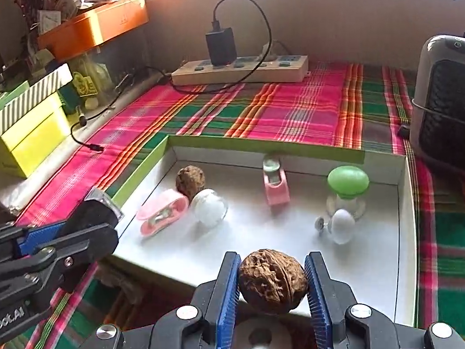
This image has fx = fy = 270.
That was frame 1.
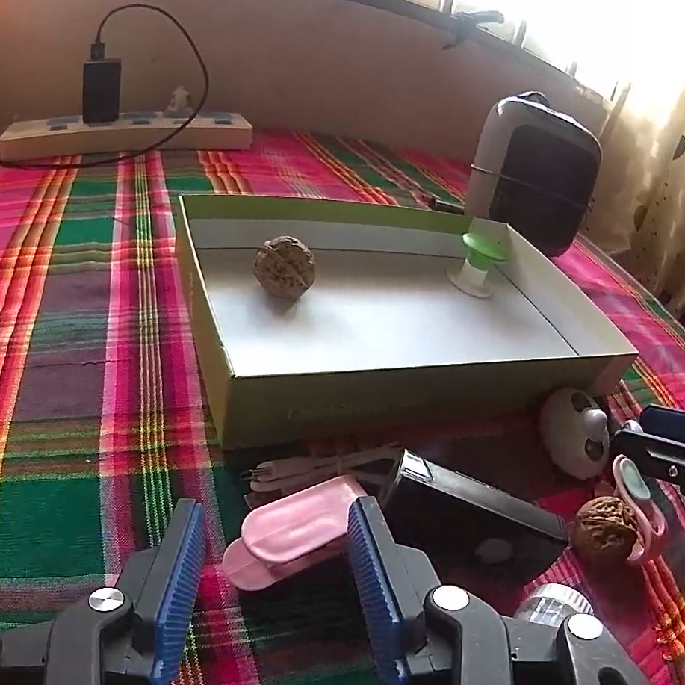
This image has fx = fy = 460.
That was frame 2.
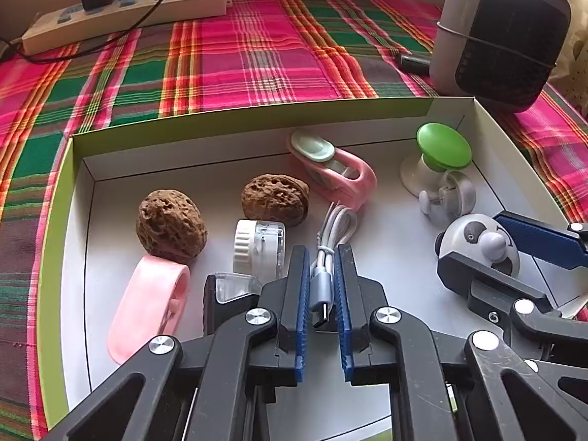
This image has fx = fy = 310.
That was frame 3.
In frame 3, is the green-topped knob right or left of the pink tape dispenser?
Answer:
right
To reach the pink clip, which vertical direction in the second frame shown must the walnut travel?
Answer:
down
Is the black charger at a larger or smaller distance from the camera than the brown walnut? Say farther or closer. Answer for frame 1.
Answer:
farther
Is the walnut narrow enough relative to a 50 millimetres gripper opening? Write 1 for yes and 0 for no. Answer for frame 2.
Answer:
1
